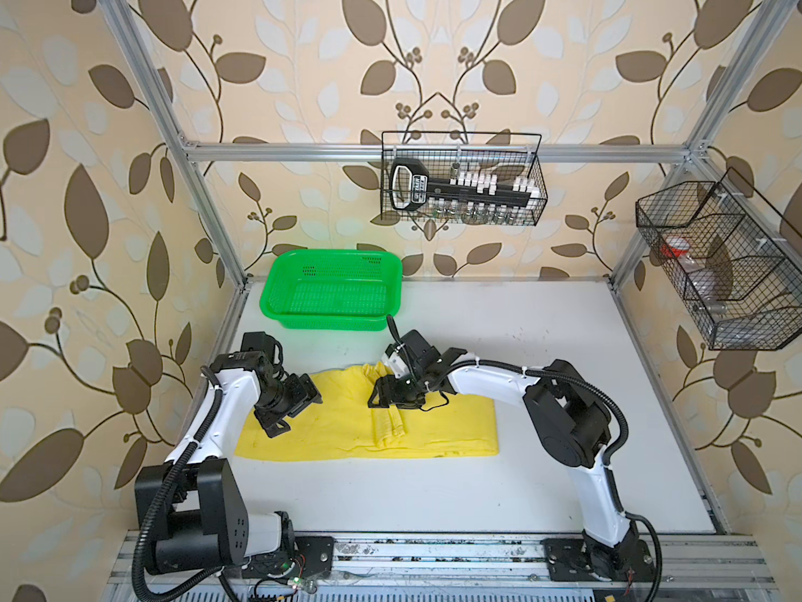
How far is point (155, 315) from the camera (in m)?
0.870
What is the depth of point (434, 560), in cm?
76.5
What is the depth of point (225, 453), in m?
0.464
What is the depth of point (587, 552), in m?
0.734
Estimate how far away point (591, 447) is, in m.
0.555
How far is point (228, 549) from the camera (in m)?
0.424
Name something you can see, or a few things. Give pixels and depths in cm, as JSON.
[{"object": "green plastic basket", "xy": [306, 288], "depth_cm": 120.5}]
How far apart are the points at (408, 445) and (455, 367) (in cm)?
29.4
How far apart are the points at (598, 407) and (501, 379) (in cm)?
14.0
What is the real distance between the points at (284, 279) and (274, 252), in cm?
9.6
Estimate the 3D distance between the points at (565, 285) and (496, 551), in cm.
79.9
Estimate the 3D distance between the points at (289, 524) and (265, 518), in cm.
7.4
